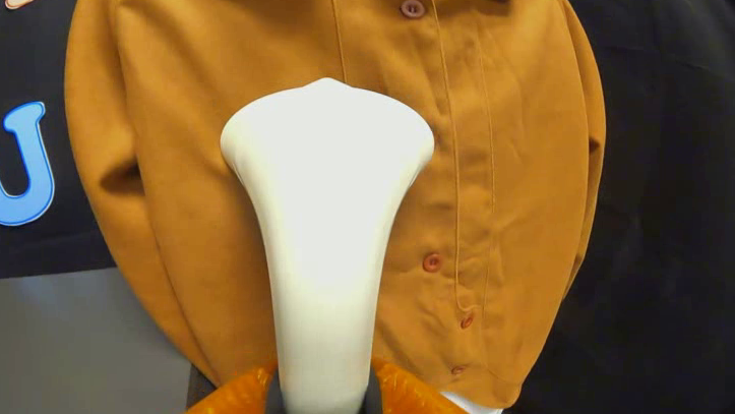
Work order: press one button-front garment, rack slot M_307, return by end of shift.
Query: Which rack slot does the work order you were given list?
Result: M_307
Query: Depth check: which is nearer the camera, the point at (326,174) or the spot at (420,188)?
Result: the point at (326,174)
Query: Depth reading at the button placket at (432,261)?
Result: 241mm
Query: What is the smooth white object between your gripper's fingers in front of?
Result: a mustard-orange buttoned garment
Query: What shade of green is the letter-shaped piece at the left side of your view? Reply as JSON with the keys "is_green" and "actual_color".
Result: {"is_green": false, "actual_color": "blue"}
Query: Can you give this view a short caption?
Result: White tool held before a buttoned garment
